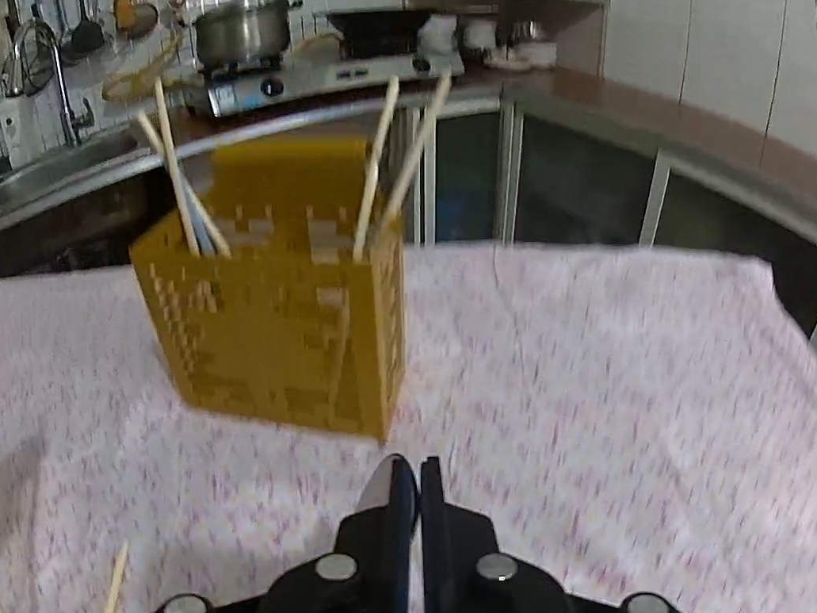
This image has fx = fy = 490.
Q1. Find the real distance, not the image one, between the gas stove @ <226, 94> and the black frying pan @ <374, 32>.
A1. The distance is about 50.1 centimetres.

